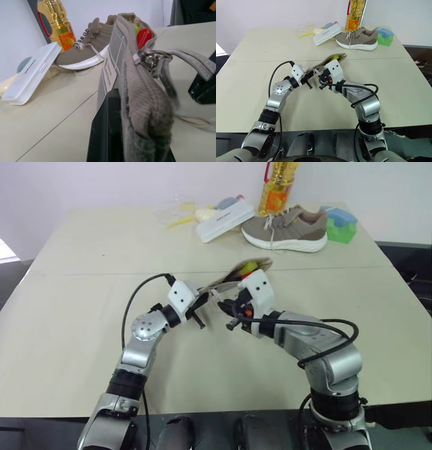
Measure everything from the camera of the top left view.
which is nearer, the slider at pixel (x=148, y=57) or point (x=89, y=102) slider at pixel (x=148, y=57)
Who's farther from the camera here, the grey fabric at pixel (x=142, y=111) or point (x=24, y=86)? point (x=24, y=86)
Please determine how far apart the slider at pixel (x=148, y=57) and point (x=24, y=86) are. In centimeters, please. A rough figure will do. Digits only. 31
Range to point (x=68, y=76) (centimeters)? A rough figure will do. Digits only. 38
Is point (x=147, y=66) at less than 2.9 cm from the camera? no
